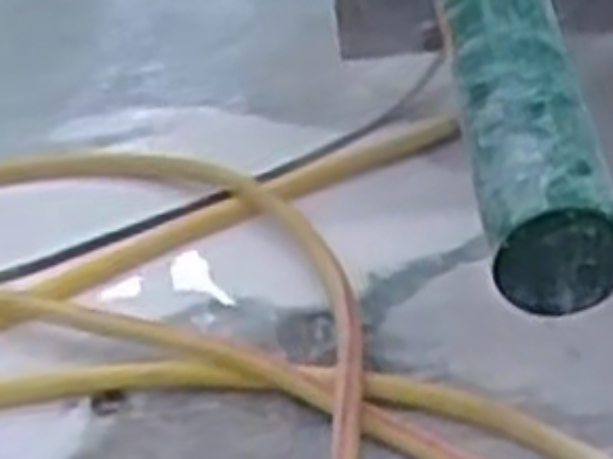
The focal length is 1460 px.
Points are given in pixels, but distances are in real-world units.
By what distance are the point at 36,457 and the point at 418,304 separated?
18.50 inches

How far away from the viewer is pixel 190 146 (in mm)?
2060

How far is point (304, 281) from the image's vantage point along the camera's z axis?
184.6cm

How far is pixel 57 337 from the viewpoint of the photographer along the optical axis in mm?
1778

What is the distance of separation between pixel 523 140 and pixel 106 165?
3.966 feet

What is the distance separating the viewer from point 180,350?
1746 mm

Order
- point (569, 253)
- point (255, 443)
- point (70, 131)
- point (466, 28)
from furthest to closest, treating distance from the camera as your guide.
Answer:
point (70, 131) → point (255, 443) → point (466, 28) → point (569, 253)

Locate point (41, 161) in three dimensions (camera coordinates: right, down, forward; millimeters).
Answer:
(-355, -95, 2047)

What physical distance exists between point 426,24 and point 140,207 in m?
0.818

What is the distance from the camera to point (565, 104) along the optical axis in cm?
96.9

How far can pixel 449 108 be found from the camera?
208.5 cm

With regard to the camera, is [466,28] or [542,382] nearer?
[466,28]

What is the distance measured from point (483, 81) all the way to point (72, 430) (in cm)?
87.0

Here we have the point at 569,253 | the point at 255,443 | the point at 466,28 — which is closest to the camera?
the point at 569,253

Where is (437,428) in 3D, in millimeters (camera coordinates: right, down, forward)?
(147, 222, 1649)

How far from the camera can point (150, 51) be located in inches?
87.62

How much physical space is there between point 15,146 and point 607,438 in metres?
0.921

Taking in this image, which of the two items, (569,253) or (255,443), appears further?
(255,443)

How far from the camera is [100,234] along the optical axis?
1.976 metres

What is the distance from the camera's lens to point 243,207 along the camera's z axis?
77.34 inches

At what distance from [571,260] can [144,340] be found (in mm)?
940

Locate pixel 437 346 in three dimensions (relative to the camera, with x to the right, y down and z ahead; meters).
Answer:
(0.156, 0.139, 1.748)
